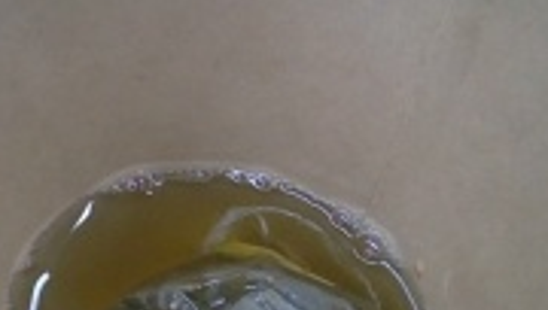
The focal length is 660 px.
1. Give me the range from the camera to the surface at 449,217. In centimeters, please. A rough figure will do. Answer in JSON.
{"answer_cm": 12}
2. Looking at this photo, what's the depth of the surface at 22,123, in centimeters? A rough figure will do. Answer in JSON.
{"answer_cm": 11}
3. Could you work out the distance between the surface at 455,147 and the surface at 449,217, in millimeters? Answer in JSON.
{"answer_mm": 14}
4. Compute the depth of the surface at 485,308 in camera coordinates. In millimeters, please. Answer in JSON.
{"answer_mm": 105}
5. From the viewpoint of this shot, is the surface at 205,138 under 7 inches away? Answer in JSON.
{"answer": true}
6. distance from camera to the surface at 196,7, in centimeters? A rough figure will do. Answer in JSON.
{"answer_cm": 12}
